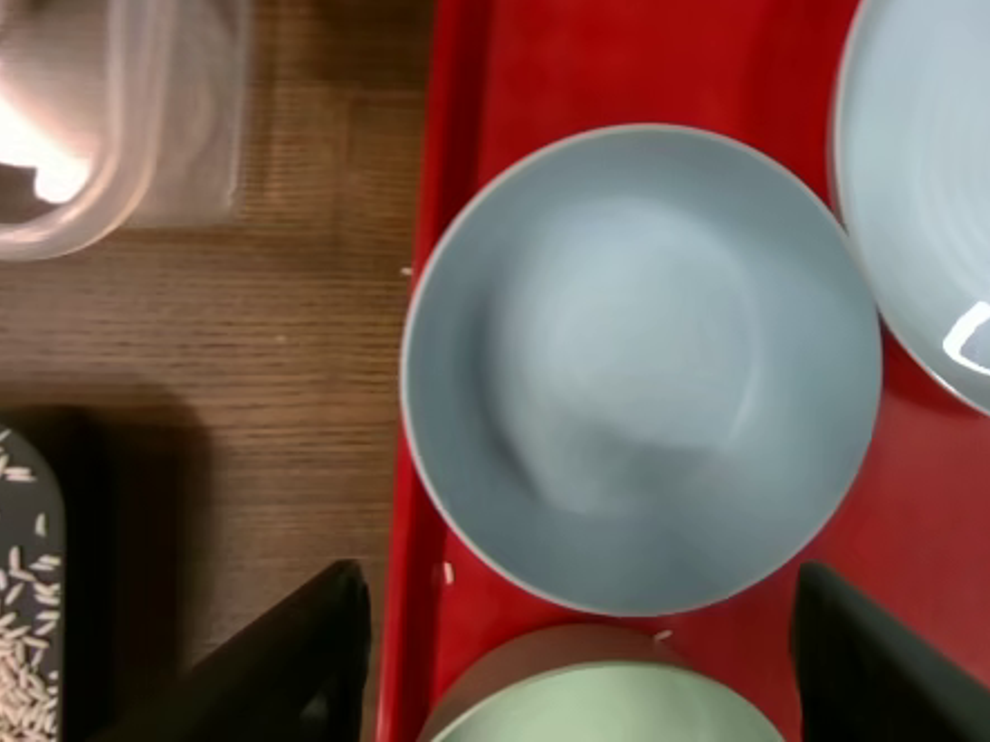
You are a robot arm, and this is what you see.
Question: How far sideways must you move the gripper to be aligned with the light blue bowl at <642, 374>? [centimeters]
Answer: 1.8 centimeters to the right.

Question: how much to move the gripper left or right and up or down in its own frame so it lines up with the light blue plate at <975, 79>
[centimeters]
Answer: 12.5 centimeters to the right and 4.6 centimeters up.

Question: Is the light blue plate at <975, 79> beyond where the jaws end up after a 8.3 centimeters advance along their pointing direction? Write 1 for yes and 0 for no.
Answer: 1

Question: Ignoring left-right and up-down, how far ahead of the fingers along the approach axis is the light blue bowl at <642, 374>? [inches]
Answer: 4.9 inches.

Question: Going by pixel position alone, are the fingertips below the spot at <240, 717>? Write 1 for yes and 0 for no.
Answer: 0.

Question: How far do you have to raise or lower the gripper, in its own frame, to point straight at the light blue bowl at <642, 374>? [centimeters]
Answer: 3.5 centimeters down.

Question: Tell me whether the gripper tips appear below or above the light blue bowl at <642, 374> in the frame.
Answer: Below.

